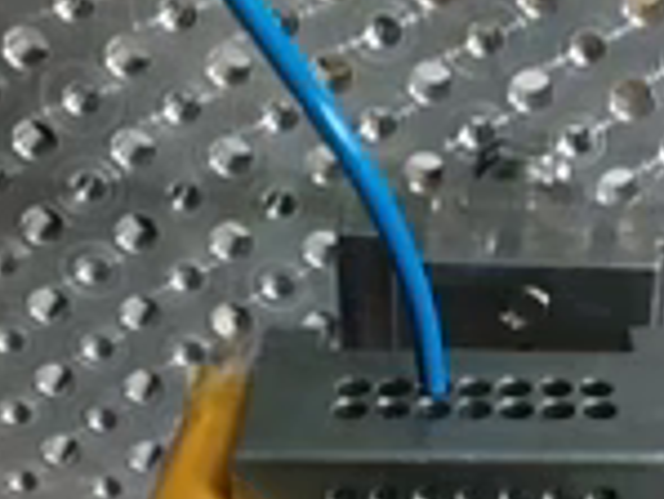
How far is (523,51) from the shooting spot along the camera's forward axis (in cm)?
26.0

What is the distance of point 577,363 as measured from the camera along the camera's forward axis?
12.5cm

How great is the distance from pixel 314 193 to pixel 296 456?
0.169 meters

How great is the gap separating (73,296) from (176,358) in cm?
2.7

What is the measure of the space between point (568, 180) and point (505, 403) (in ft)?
0.515

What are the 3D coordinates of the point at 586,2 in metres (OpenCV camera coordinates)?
(0.049, -0.047, 0.253)

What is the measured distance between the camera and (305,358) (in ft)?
0.422

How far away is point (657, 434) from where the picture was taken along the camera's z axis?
0.114 m

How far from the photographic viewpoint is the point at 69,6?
270 mm

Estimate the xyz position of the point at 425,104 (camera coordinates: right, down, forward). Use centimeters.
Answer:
(1.9, -2.9, 26.8)

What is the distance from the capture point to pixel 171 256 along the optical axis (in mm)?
293

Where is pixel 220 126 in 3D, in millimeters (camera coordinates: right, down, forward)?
(-23, -25, 276)

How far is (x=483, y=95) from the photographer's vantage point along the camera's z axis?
0.265 metres

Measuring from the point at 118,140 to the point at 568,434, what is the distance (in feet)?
0.604

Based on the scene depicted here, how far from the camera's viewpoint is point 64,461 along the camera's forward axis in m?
0.326

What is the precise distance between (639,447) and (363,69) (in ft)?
0.536

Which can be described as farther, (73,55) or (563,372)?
(73,55)

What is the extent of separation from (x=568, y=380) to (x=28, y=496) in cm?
23.5

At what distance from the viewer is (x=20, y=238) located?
296 millimetres
